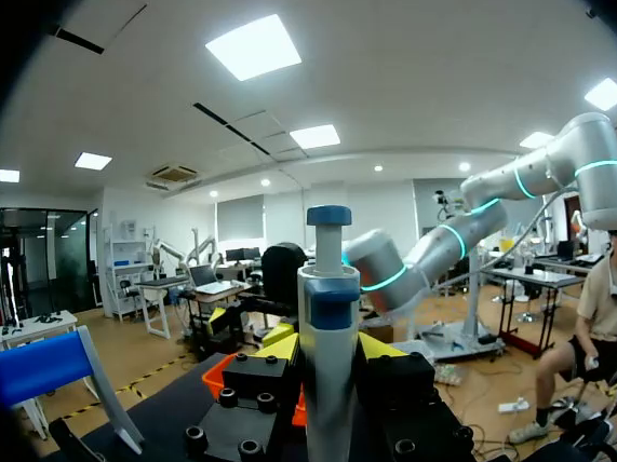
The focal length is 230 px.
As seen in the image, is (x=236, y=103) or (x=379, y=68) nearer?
(x=379, y=68)

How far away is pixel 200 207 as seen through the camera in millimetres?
5846

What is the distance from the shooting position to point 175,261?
4706 millimetres

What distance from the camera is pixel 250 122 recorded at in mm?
2489

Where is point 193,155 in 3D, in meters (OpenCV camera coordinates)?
(-1.792, -1.192, 3.132)

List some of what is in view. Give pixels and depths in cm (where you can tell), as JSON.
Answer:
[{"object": "pipette", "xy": [327, 356]}, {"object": "orange tray", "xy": [216, 375], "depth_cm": 44.4}]

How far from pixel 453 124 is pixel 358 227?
311.0 cm

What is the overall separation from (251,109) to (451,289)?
454.4 cm

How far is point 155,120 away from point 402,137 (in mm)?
3290

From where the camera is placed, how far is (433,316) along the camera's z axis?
2.74 m

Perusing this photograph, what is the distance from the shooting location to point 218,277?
519.1cm

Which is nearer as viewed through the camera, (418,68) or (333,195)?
(418,68)

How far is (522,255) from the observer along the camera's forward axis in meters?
2.47

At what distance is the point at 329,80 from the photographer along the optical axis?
1.81 metres

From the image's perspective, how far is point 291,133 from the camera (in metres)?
2.81

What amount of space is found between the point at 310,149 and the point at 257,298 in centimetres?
343.0

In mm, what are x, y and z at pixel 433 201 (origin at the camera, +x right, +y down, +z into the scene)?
(2851, -732, 4686)

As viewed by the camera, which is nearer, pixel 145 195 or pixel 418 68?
pixel 418 68
